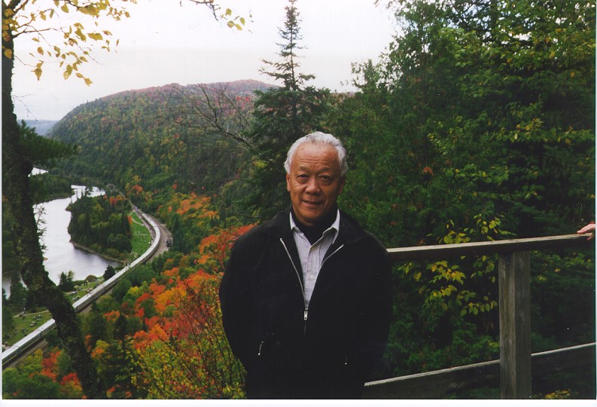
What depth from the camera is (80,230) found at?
9.99 ft

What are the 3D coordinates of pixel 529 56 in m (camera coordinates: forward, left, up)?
(3.22, -1.54, 0.98)

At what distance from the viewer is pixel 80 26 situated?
2939mm

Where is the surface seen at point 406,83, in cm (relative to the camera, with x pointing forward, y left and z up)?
(318, -71, 79)

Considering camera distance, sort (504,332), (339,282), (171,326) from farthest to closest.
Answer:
(171,326), (504,332), (339,282)

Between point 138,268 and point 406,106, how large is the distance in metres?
1.98

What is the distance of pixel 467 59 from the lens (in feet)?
10.3

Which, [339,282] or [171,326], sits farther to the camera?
[171,326]

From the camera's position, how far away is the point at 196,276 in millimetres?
2990

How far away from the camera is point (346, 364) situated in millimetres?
2027

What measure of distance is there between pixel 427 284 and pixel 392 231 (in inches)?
18.3

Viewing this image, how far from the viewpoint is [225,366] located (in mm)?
2936

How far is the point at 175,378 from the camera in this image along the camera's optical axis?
286 cm

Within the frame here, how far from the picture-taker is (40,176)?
2.88 meters

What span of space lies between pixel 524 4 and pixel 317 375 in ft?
8.97

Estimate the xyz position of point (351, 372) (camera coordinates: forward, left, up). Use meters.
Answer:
(2.05, -0.23, -0.72)

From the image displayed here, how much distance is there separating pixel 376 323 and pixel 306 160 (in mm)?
740

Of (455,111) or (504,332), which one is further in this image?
(455,111)

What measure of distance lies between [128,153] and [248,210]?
3.18 ft

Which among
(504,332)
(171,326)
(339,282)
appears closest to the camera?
(339,282)

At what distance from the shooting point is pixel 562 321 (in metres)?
3.20

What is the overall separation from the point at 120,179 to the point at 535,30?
295 centimetres

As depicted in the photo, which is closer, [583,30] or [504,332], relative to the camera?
[504,332]
